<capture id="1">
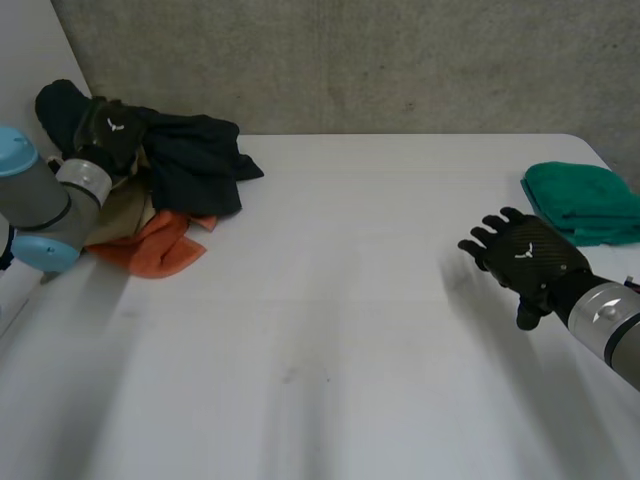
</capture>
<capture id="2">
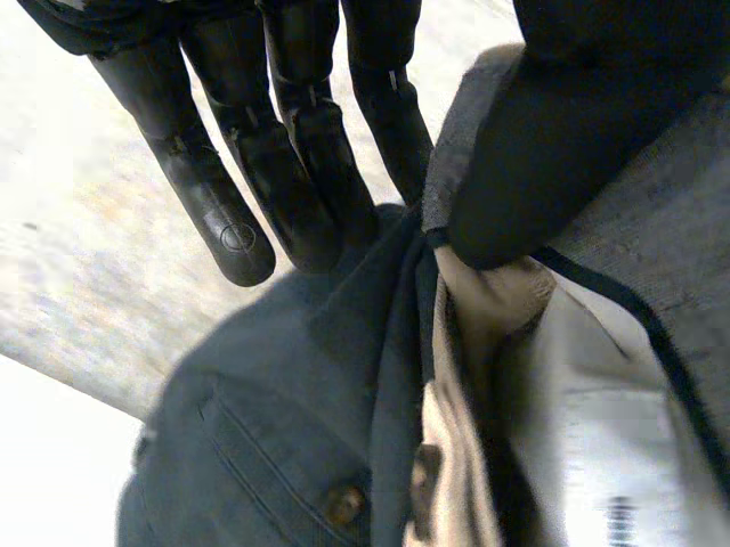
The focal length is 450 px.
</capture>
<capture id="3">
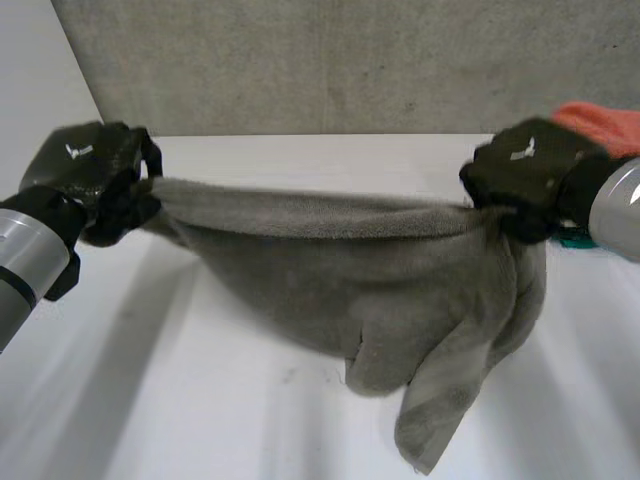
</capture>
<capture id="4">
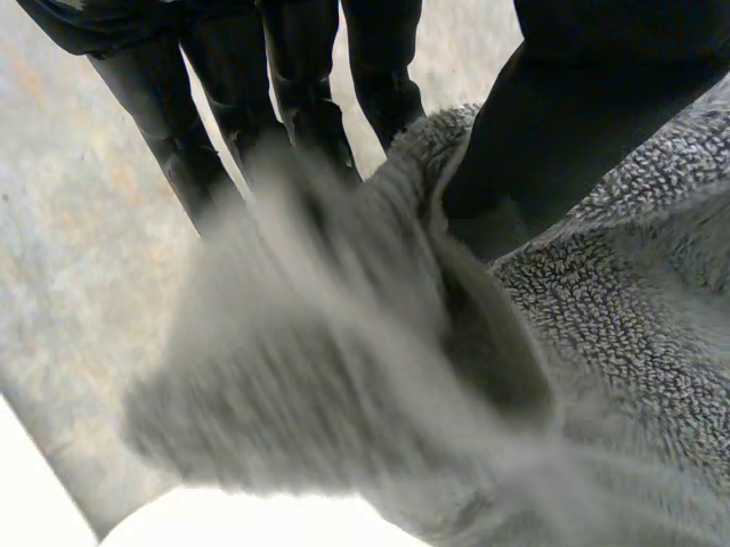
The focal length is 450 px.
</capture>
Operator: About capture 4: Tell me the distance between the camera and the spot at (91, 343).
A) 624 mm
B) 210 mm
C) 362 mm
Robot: A)
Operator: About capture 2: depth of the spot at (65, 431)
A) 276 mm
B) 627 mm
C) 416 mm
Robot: C)
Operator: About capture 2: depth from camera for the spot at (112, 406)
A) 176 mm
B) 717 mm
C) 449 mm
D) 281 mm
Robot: C)
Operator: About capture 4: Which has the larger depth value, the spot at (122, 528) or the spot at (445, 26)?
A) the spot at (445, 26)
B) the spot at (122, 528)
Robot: A)
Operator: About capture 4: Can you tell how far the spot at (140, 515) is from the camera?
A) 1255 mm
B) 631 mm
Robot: B)
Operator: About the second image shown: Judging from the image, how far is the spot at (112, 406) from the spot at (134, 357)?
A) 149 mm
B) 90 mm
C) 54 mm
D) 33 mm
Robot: C)
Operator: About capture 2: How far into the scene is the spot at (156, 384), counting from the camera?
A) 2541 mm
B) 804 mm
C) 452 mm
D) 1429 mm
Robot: C)
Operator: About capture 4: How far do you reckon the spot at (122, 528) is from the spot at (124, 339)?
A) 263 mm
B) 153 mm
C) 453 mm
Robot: A)
